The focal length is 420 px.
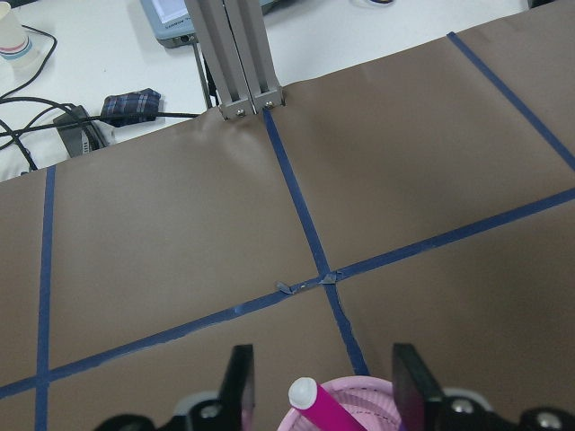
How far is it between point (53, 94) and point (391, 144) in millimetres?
533

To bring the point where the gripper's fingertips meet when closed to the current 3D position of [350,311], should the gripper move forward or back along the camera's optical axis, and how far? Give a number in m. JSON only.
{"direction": "forward", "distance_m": 0.173}

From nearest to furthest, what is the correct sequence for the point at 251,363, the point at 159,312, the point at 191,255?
the point at 251,363 → the point at 159,312 → the point at 191,255

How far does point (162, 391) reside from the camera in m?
0.322

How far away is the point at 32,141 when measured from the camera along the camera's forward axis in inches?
22.89

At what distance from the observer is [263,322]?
0.339 metres

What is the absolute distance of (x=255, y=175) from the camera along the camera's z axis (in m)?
0.422

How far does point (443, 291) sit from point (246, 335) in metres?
0.160

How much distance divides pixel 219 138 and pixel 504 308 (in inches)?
12.54

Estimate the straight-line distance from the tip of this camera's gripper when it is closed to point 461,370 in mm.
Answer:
183

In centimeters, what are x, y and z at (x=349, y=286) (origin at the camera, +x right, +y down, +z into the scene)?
(4.9, 5.8, 34.4)

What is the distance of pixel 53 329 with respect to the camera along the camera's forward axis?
36.4cm

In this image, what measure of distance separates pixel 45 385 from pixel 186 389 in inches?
4.78

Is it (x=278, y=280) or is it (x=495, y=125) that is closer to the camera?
(x=278, y=280)

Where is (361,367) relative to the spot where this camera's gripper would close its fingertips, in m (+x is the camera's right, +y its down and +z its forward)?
(0.041, 0.054, 0.148)

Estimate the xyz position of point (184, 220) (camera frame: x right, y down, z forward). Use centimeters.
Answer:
(-10.2, 0.3, 40.6)

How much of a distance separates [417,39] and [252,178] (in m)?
0.341

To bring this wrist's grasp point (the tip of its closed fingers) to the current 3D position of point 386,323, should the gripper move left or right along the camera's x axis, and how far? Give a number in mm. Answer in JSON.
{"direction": "right", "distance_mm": 63}

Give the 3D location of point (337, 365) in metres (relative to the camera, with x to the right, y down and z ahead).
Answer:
(0.036, 0.111, 0.312)

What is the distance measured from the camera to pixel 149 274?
1.245 ft

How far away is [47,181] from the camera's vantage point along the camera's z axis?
0.463m

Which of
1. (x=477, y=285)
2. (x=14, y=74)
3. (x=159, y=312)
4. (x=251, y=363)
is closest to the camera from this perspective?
(x=251, y=363)

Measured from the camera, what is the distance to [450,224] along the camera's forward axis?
0.360 m

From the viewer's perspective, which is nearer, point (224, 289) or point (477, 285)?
point (477, 285)

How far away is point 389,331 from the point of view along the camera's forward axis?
0.320m

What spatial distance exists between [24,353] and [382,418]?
0.993 feet

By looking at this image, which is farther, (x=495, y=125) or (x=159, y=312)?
(x=495, y=125)
